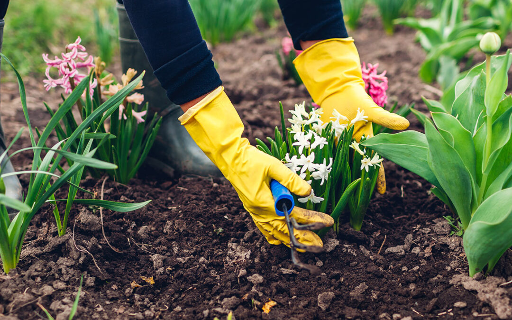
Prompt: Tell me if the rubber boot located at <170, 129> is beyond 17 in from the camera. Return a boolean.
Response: True

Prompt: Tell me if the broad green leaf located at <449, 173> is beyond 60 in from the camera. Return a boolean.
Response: False

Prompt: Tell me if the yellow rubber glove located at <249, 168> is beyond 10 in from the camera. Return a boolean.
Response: True

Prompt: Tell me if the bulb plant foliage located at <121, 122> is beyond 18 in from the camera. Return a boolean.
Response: True

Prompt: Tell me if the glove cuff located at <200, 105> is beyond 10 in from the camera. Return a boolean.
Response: True

